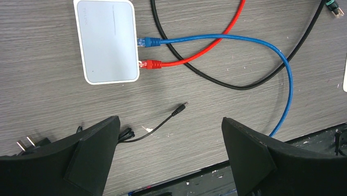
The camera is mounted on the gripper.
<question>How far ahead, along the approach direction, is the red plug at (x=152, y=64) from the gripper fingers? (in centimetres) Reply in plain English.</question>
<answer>About 11.5 cm, forward only.</answer>
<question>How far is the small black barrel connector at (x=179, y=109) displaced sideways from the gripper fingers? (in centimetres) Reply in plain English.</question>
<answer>Something like 1.4 cm to the right.</answer>
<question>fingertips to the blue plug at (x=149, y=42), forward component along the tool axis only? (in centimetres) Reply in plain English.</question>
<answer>13.4 cm forward.</answer>
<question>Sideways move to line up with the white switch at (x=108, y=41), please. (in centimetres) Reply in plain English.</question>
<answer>7.8 cm to the left to line up with the white switch at (x=108, y=41).</answer>
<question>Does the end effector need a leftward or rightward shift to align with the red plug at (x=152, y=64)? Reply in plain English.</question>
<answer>Confirmed: left.</answer>
